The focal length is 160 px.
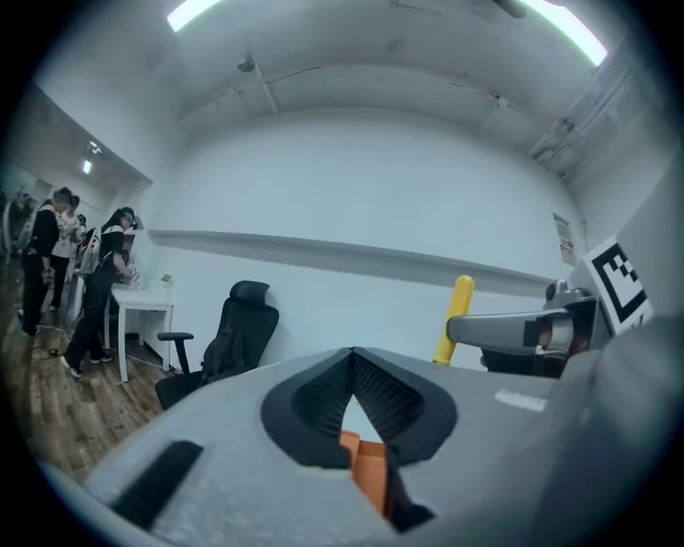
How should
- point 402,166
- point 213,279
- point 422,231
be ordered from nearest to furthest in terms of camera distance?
point 422,231
point 402,166
point 213,279

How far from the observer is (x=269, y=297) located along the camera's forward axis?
3.598 feet

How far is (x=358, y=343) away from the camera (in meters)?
0.989

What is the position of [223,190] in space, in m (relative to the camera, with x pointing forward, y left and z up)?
(1.159, 1.081, 0.729)

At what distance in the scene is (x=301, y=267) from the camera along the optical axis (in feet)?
3.680

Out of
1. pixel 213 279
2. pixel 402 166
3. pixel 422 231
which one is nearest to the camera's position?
pixel 422 231

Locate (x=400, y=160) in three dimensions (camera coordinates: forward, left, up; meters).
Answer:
(1.055, -0.425, 0.850)

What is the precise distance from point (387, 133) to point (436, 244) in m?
1.074

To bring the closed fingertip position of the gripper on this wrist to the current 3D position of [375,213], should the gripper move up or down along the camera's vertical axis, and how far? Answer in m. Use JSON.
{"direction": "up", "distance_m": 0.431}

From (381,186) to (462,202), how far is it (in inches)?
23.81

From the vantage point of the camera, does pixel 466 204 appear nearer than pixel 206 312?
Yes

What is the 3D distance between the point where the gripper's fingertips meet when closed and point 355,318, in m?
0.951

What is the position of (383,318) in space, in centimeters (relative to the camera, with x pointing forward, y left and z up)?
(100.8, -25.0, -30.7)

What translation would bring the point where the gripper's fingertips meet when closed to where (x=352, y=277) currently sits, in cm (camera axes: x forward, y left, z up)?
(97.0, -4.3, 1.6)

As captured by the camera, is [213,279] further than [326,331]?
Yes

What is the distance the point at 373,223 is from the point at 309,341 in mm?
876

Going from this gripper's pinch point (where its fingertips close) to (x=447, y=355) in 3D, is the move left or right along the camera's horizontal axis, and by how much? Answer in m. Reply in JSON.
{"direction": "right", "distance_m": 0.100}

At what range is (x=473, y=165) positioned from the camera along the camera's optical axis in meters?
1.005

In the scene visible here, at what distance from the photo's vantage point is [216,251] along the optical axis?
47.73 inches

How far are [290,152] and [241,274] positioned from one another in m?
1.107

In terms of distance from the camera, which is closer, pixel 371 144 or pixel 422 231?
pixel 422 231

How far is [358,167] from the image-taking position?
107.1cm

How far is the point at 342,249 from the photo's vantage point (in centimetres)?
109.7

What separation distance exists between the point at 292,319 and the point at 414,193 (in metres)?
1.207

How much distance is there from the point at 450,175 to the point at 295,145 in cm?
131.0

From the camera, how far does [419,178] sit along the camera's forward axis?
101.4 centimetres

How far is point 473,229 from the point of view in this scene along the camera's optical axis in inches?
36.16
